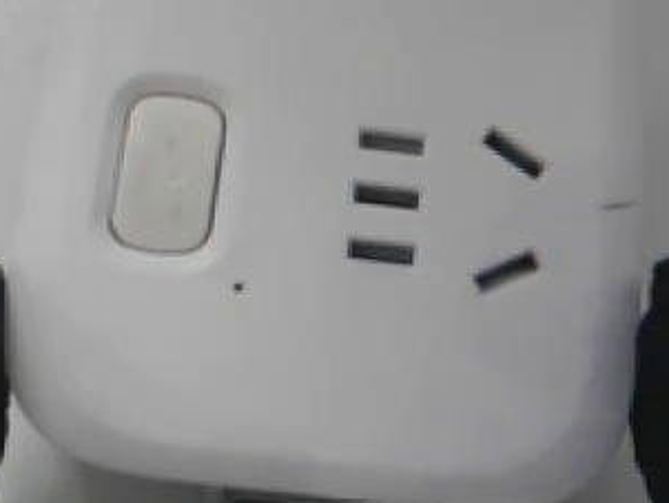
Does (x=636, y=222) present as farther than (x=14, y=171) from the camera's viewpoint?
No

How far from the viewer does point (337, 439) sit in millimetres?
120

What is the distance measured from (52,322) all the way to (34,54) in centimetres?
5.2

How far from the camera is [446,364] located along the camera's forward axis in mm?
122

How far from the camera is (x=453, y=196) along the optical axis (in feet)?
0.412

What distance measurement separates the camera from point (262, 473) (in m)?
0.120

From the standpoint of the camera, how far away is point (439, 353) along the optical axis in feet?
0.401

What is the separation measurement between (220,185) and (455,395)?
3.5 cm

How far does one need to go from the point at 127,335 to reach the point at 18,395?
0.014 m

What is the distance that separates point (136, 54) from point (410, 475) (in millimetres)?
56

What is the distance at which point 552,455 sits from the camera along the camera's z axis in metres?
0.122

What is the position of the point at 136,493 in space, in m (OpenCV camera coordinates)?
(-0.026, 0.031, 0.148)

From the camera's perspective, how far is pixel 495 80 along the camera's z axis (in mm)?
128

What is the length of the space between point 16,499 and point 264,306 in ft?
0.159

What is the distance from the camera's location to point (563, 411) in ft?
0.402

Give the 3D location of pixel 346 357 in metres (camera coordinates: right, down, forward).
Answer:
(0.001, 0.011, 0.121)

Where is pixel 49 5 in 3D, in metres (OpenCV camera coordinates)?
(-0.042, -0.036, 0.157)

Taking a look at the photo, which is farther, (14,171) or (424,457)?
(14,171)

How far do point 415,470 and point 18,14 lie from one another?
0.087m

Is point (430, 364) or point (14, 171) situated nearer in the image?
point (430, 364)

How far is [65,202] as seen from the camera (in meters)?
0.123
